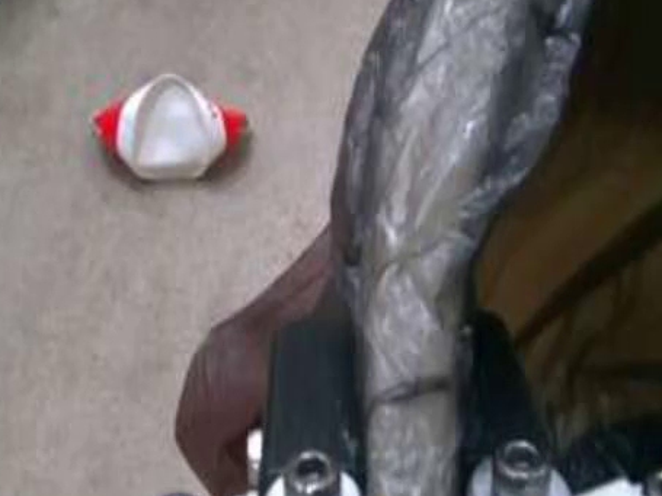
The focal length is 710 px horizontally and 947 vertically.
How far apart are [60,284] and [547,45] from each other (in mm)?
567

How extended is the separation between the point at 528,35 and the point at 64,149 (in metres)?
0.678

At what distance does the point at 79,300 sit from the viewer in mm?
606

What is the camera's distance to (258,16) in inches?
36.56

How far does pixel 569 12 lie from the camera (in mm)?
119

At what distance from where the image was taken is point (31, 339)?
0.574 meters

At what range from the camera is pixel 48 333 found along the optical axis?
0.580 meters

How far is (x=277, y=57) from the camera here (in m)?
0.873

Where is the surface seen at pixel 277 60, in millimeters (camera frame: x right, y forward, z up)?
(-65, 868, 168)

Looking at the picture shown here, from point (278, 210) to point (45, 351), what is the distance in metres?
0.239

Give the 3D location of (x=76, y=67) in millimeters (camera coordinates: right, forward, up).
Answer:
(-289, 812, 153)

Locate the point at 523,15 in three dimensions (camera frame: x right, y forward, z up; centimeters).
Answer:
(3.1, 11.7, 2.8)

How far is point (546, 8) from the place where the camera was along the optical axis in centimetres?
11.8

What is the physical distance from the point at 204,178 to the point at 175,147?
0.140 feet

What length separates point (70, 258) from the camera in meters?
0.633

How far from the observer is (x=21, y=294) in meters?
0.602
